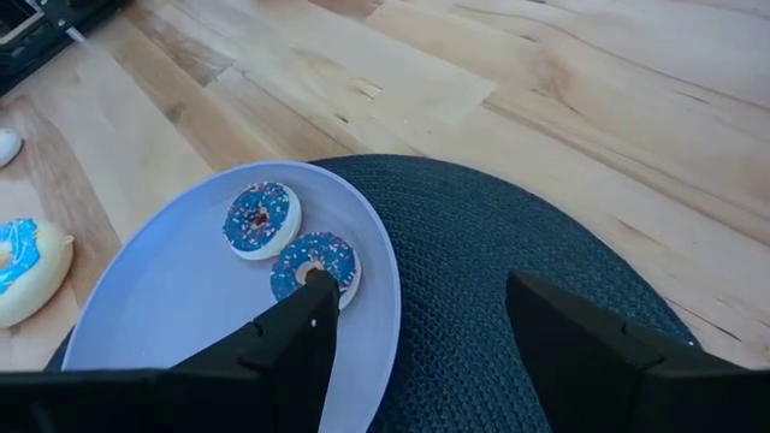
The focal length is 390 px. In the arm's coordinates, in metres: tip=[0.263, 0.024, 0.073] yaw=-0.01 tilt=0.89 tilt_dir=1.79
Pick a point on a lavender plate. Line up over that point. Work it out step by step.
Lavender plate: at (169, 314)
Spot straight below the gripper: (461, 344)
Offset right in the image ~ -0.171 m
Offset up in the image ~ 0.026 m
Image right, in the arm's axes = (cos(yaw), sin(yaw)) = (cos(-0.01), sin(-0.01)) = (1.000, -0.010)
Image up, in the arm's axes = (-sin(yaw), cos(yaw)) = (0.010, 1.000)
Move = offset right * image right + offset up * image up = -0.171 * (1.000, -0.010) + 0.026 * (0.010, 1.000) = (-0.171, 0.028) m
New position = tip + move = (0.263, 0.024) + (-0.171, 0.028) = (0.092, 0.052) m
Distance to move = sqrt((-0.171)**2 + 0.028**2) = 0.173 m
Lined up before the move (within 0.02 m)? 0.173 >= 0.02, so no
